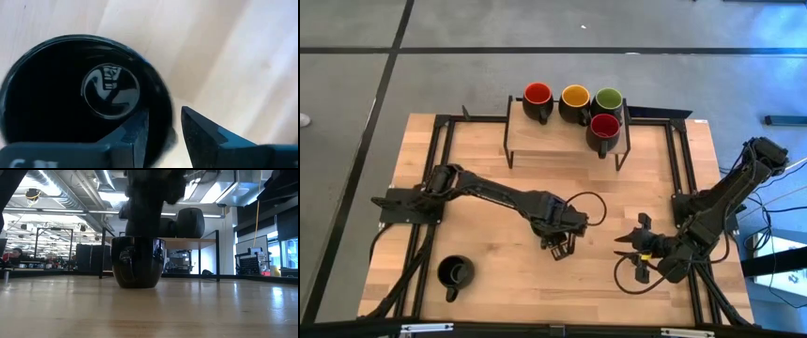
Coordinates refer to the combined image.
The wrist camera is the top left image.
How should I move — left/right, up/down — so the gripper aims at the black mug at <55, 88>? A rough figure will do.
The gripper is lined up with the black mug at <55, 88> once it moves 0.10 m left and 0.00 m up.
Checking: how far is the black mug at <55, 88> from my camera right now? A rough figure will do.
From the lens, the black mug at <55, 88> is about 0.14 m away.
